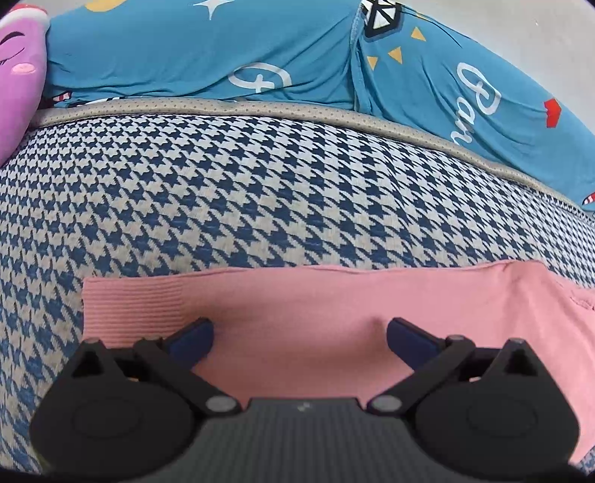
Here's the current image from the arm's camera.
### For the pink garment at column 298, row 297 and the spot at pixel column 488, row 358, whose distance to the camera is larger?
the pink garment at column 298, row 297

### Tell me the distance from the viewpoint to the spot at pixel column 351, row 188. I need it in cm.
23.2 centimetres

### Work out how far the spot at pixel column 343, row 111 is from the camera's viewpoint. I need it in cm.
29.8 centimetres

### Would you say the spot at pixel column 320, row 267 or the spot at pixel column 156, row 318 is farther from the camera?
the spot at pixel column 320, row 267

